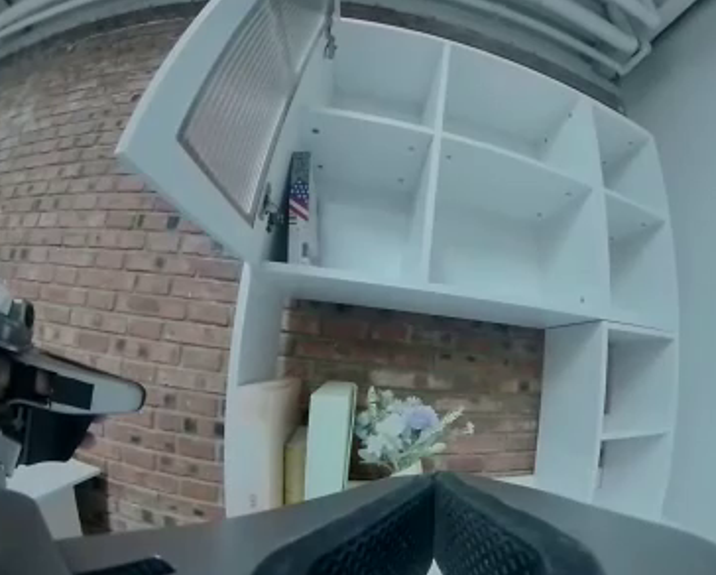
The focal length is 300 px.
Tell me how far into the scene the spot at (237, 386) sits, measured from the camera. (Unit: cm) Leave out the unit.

44.8

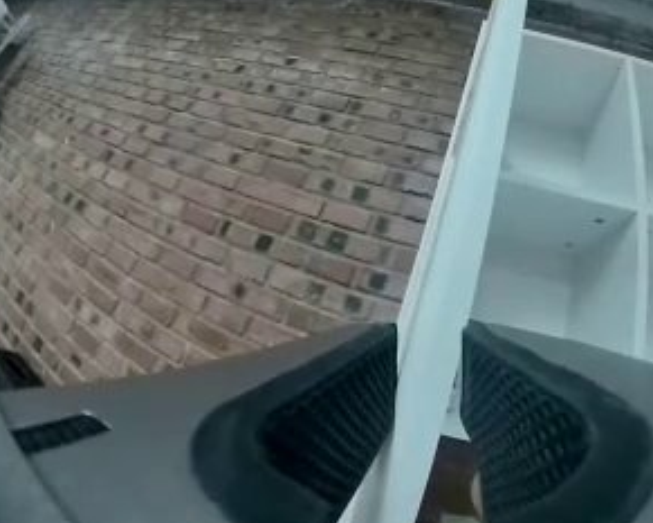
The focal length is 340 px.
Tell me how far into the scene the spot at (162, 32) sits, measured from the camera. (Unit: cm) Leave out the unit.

117.4

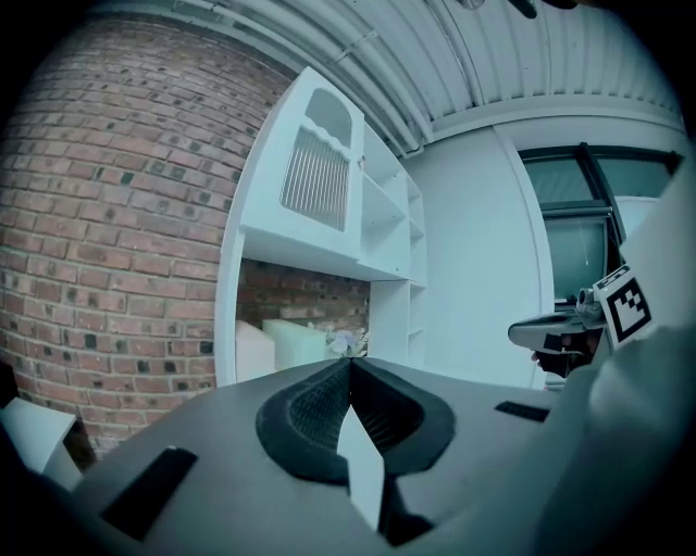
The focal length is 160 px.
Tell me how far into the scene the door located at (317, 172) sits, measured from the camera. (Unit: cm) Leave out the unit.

35.3

